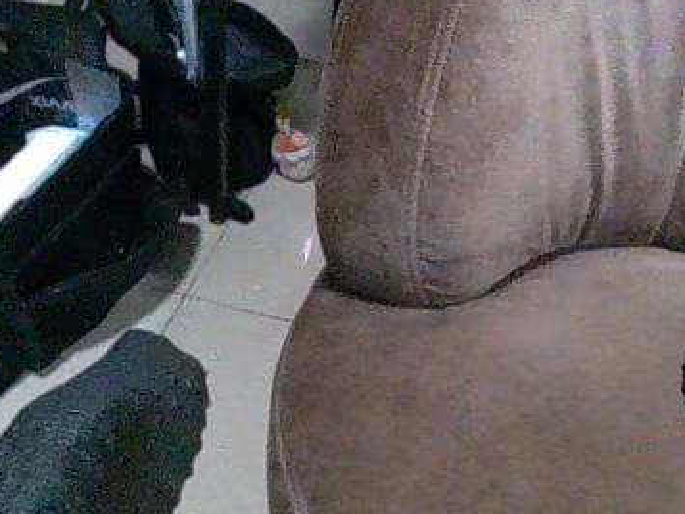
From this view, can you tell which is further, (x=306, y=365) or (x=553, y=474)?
(x=306, y=365)

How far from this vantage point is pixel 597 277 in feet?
2.092

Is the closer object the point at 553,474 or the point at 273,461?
the point at 553,474

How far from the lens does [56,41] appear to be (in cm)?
109.6

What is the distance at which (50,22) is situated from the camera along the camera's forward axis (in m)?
1.083

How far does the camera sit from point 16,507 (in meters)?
0.065

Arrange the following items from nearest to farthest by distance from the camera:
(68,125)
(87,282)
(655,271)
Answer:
(655,271), (87,282), (68,125)

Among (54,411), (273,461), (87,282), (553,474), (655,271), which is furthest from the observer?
(87,282)

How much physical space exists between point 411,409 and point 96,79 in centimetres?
78.8

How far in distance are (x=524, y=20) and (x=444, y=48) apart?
0.211 feet

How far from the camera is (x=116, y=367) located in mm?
91

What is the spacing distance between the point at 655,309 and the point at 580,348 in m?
0.094

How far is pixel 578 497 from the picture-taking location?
441 mm

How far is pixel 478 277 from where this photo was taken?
58.8 cm

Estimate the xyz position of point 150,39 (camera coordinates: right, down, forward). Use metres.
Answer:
(-0.269, -0.304, 1.122)

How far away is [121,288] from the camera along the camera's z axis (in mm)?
1019

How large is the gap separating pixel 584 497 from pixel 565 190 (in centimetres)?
25.6

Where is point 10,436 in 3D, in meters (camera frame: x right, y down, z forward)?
(-0.032, 0.017, 0.075)

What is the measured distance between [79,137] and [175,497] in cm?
107.6

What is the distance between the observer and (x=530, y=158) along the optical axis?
557 millimetres

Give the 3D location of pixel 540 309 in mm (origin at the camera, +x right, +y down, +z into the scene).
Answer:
(153, 41, 592)

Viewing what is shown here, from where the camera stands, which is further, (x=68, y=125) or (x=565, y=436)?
(x=68, y=125)

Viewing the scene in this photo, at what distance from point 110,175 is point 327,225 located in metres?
0.559
